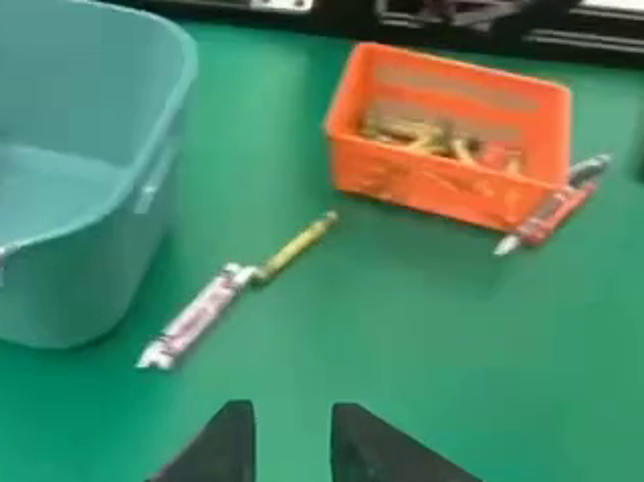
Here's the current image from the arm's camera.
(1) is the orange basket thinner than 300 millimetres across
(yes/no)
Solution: Yes
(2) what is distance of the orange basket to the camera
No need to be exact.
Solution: 476 millimetres
